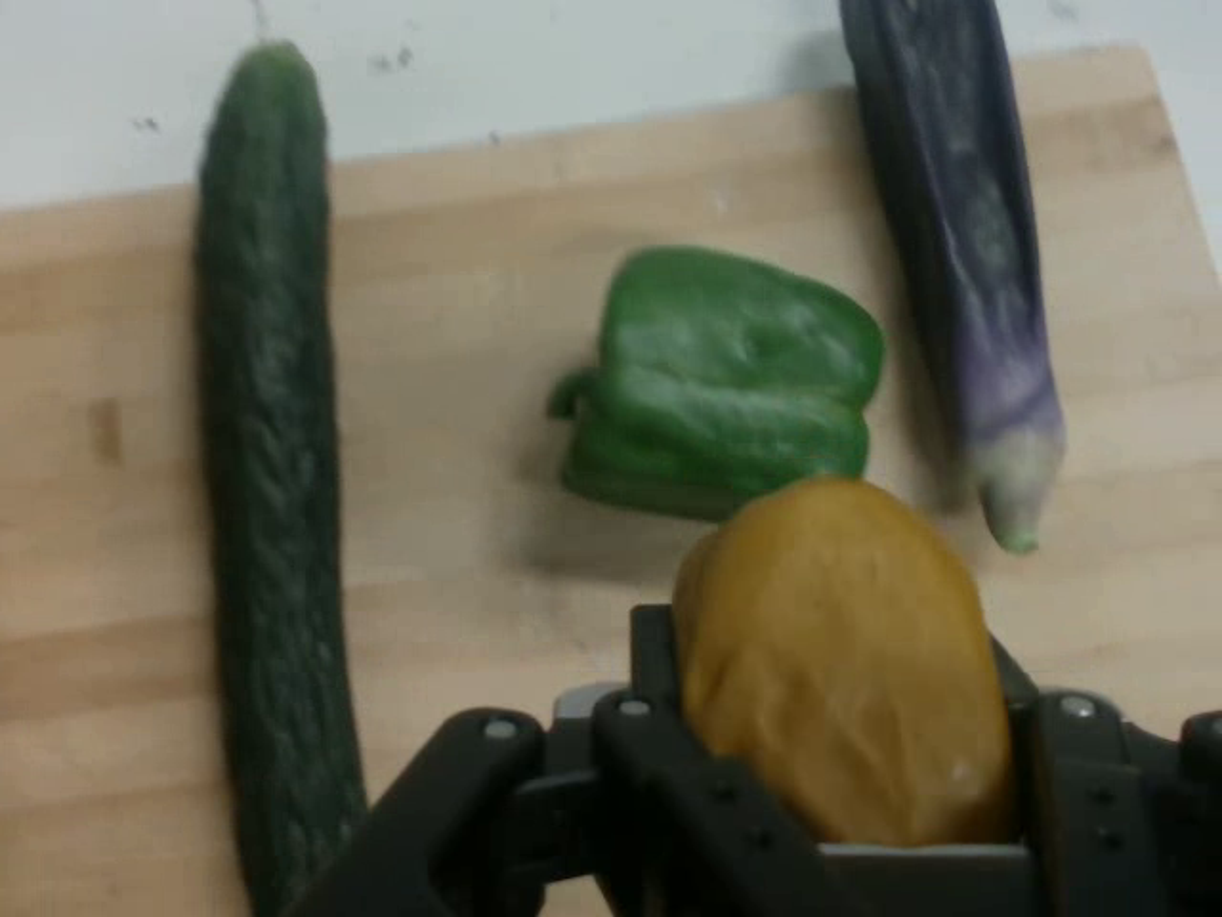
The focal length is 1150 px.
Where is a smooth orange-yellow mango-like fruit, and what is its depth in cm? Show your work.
Location: (842, 660)
Opposite edges: (681, 683), (994, 651)
Apparent span = √((994 - 681)² + (683 - 651)²) = 315 px
Actual span ≈ 4.0 cm
Distance from the camera = focal length × actual span / apparent span = 1150 × 4.0 / 315 = 14.6 cm
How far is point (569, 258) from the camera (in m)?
0.362
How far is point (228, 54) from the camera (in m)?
0.391
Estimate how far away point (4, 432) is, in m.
0.353
